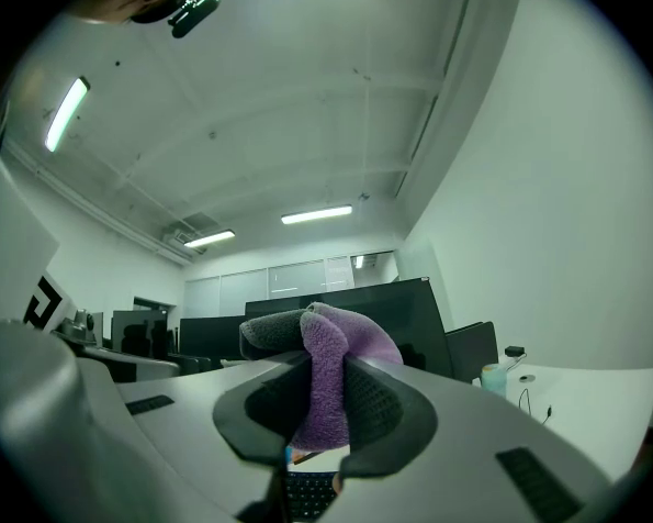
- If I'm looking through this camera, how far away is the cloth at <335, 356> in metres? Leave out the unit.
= 0.09
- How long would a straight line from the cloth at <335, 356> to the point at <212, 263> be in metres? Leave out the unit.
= 4.73
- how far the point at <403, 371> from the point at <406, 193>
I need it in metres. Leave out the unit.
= 3.88
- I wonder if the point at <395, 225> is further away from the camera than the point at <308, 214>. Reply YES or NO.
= YES.
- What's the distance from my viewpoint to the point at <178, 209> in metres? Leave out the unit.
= 2.97
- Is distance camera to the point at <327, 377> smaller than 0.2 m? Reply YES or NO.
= YES.
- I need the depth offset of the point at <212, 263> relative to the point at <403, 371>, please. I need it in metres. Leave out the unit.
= 3.74
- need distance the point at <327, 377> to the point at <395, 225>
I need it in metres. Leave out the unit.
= 3.90
